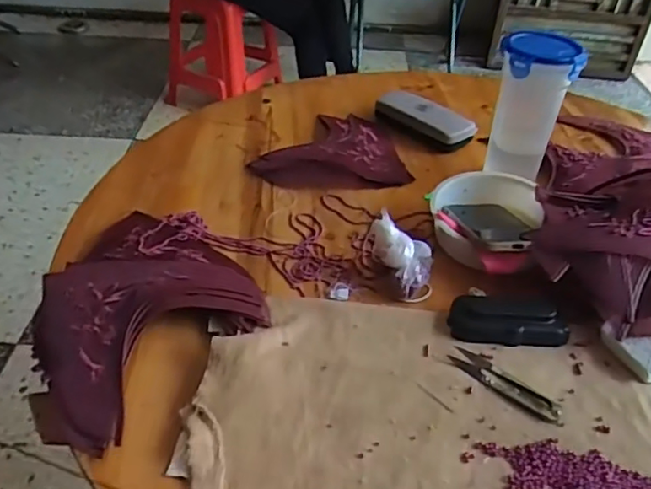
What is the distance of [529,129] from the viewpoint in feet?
2.361

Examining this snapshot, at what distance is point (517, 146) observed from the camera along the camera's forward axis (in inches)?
29.13

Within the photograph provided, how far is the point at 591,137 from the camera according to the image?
0.885 meters

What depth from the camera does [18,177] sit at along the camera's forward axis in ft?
6.752

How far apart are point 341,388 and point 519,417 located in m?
0.150

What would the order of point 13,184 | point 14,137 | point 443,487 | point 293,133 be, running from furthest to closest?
point 14,137
point 13,184
point 293,133
point 443,487

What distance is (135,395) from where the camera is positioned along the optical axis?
1.649 feet

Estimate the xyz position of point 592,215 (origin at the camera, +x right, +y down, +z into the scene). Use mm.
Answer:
(274, -30, 602)

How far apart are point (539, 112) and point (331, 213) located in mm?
277

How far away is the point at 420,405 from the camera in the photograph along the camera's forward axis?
49.6 cm

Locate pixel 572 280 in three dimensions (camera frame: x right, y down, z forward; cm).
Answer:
(24.2, 3.5, 57.4)

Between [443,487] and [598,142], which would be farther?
[598,142]

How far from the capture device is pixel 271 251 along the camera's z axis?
66.3 cm

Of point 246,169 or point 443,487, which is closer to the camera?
point 443,487

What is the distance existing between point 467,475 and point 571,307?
211 millimetres

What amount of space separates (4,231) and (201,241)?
143.5 cm

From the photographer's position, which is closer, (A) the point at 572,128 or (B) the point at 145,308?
(B) the point at 145,308

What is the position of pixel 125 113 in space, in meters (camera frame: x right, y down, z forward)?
(-0.839, -0.550, 2.456)

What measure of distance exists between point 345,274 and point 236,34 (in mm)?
1794

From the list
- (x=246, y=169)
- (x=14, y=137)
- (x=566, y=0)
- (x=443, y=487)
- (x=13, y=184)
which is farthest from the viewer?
(x=566, y=0)

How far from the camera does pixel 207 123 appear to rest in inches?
35.18

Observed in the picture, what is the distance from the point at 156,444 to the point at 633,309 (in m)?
0.437

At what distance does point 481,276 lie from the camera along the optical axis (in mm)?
626
